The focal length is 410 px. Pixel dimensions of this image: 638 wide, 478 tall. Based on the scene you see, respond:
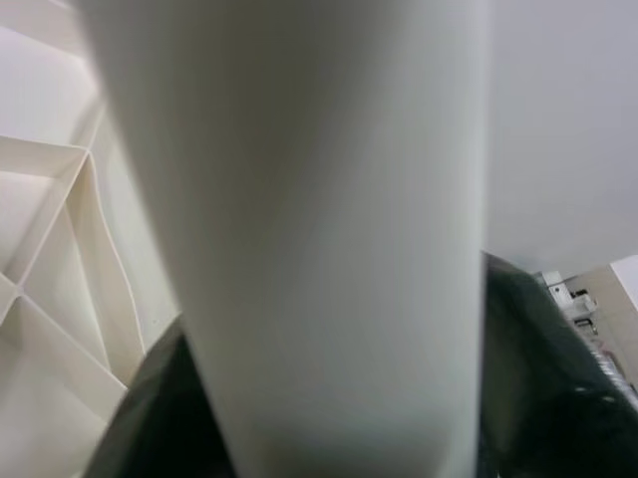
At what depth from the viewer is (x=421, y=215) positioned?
0.055 meters

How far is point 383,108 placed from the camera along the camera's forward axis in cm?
5.1

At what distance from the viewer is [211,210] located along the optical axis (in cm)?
5.3

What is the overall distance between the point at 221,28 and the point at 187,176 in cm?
1.8

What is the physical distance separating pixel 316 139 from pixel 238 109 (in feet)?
0.034

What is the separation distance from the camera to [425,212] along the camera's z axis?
0.055 metres

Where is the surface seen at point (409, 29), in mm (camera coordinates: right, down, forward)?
(10, -25, 48)

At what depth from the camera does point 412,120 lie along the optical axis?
0.053 meters

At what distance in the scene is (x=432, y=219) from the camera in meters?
0.056

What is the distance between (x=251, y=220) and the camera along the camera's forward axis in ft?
0.177

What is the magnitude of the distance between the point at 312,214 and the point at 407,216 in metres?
0.013

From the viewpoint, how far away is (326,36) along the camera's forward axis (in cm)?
4.7

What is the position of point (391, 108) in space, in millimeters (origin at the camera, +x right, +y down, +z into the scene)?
(9, -16, 51)

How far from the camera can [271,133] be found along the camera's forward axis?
0.050 m

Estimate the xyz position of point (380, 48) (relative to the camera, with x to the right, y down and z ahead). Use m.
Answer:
(0.007, -0.023, 0.048)
